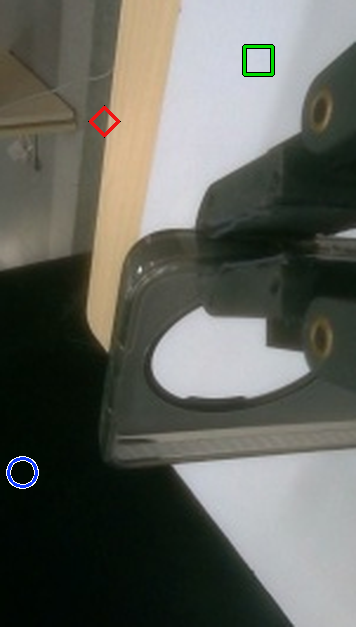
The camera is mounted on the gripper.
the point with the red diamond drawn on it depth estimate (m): 1.68
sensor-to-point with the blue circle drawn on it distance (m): 1.14
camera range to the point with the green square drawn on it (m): 0.29
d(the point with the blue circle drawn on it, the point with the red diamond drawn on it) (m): 1.12
